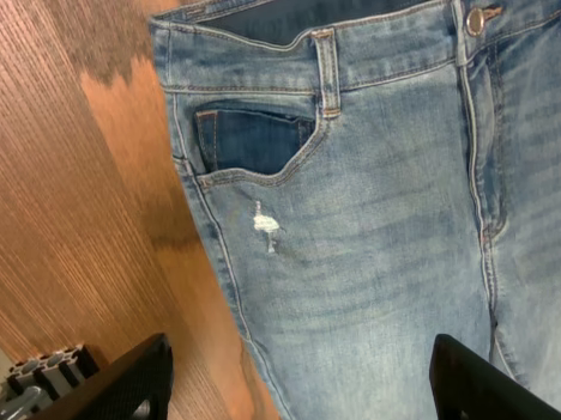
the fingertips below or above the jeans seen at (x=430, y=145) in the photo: Below
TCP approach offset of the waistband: 20.7 cm
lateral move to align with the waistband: Right by 6.0 cm
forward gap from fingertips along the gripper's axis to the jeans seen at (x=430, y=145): 20.9 cm
